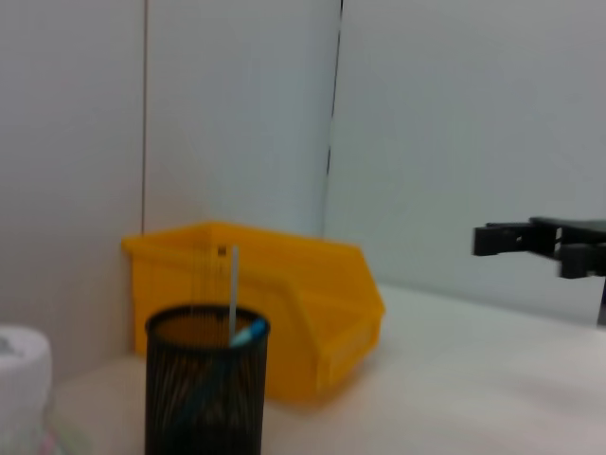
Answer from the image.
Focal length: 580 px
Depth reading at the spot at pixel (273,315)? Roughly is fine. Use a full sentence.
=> From the viewpoint of this photo, the spot at pixel (273,315) is 463mm away.
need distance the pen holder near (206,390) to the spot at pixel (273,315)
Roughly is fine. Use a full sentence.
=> The distance from the pen holder near (206,390) to the spot at pixel (273,315) is 120mm.
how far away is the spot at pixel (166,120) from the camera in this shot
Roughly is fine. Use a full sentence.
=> Along the camera's viewing axis, the spot at pixel (166,120) is 563mm out.
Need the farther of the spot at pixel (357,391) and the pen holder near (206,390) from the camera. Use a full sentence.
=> Of the pair the spot at pixel (357,391) and the pen holder near (206,390), the one farther out is the spot at pixel (357,391).
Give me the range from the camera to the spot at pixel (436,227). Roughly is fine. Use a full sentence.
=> As far as I can tell, the spot at pixel (436,227) is 818mm from the camera.
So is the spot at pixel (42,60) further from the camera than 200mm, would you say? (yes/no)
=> Yes
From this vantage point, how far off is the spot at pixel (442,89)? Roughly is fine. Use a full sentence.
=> The spot at pixel (442,89) lies at roughly 787mm from the camera.
